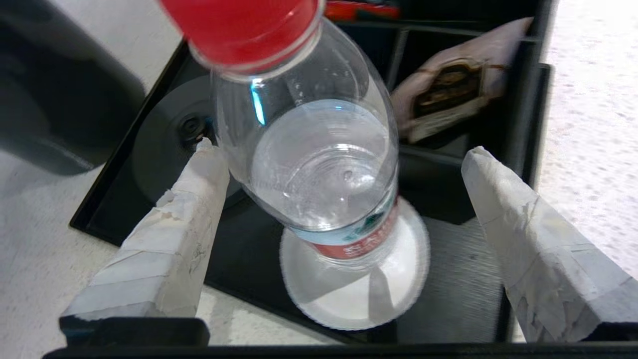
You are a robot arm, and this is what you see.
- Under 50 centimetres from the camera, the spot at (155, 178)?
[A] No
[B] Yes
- B
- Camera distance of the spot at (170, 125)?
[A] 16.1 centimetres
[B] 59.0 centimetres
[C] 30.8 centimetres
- C
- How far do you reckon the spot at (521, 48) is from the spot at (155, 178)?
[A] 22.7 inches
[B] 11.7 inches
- B
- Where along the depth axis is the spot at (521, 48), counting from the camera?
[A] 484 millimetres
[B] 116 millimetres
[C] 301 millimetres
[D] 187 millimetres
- D
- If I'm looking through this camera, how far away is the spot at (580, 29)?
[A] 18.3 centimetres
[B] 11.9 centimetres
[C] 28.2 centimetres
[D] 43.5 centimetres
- C
